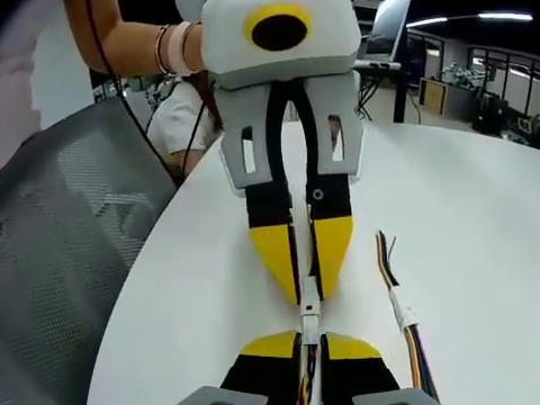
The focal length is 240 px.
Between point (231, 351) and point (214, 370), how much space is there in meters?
0.02

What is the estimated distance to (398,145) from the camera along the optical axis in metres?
0.38

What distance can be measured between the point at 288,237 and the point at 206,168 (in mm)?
283

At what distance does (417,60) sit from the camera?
4017mm

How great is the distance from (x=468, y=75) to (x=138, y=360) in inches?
228.32

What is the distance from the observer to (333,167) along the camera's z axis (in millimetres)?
119

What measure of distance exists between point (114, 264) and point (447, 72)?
5939 millimetres

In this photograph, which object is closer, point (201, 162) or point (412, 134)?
point (201, 162)

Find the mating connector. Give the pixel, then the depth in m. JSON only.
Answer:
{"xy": [309, 318], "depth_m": 0.124}

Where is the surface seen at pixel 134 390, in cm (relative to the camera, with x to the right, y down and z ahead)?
(-10.3, 12.4, 10.6)

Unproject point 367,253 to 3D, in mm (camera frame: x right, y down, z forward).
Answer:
(82, 43, 186)

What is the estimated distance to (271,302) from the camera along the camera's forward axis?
161 millimetres

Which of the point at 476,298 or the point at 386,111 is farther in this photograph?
the point at 386,111

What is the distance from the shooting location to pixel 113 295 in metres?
0.20

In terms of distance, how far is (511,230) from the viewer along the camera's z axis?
0.17 m

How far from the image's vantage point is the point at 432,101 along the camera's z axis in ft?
12.10

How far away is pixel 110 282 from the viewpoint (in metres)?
0.20
